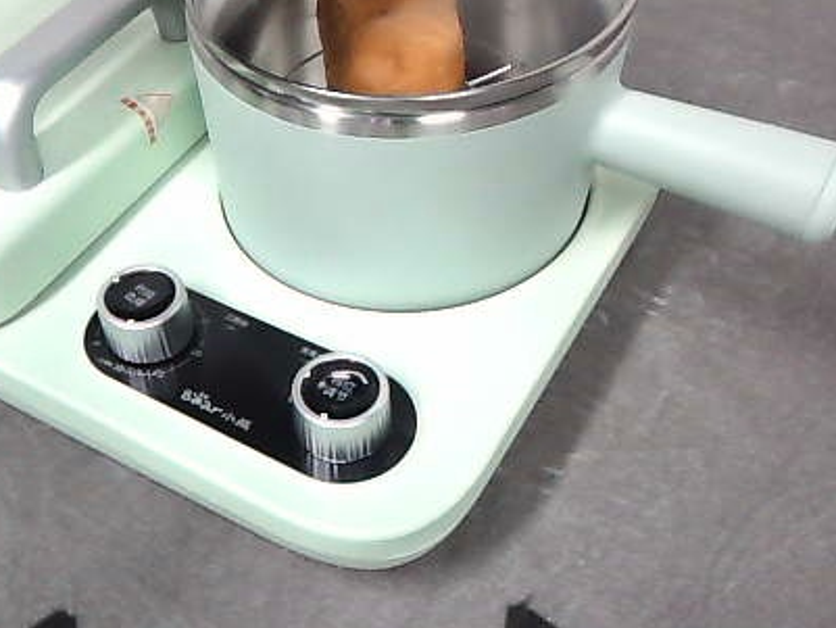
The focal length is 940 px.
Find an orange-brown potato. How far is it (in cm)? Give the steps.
Pixel: (392, 28)
Edge pixels: (320, 25), (459, 25)
Apparent size = 459 - 320 = 139 px
Actual size ≈ 5.2 cm
Depth = focal length * actual size / apparent size = 940 * 5.2 / 139 = 35.2 cm
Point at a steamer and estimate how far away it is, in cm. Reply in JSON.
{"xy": [405, 197], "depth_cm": 31.0}
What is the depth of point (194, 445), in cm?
32.6
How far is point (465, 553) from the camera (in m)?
0.355
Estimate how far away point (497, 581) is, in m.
0.347
